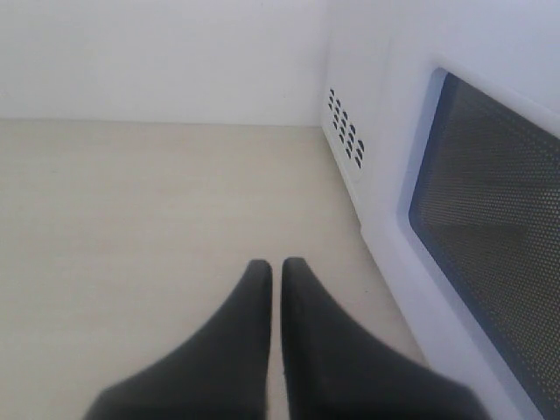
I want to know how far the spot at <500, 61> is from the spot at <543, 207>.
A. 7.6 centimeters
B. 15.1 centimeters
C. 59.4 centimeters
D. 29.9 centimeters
A
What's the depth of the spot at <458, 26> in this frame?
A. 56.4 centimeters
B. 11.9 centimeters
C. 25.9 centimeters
C
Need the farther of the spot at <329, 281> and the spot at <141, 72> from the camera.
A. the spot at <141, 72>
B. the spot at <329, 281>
A
